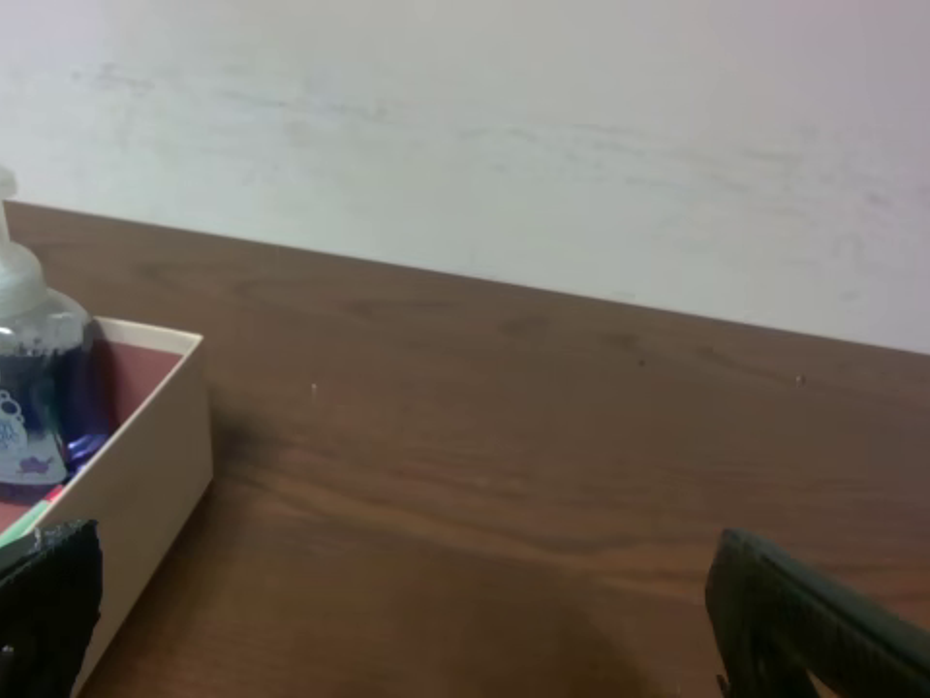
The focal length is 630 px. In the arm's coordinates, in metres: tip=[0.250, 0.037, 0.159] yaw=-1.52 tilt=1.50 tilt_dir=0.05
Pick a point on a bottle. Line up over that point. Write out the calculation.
Bottle: at (0, 338)
Going straight down, the gripper lands: below the picture
Gap right in the picture ≈ -0.169 m
Gap up in the picture ≈ 0.170 m
Picture right, in the arm's axes = (cos(yaw), sin(yaw)) = (cos(-1.52), sin(-1.52)) = (0.051, -0.999)
Picture up, in the arm's axes = (-sin(yaw), cos(yaw)) = (0.999, 0.051)
Move = gap right × picture right + gap up × picture up = -0.169 × (0.051, -0.999) + 0.170 × (0.999, 0.051) = (0.161, 0.178) m
Target = tip + move = (0.250, 0.037) + (0.161, 0.178) = (0.411, 0.215) m
Length of the move = √(0.161² + 0.178²) = 0.240 m
Lined up to begin with (within 0.02 m)? 0.240 ≥ 0.02, so no
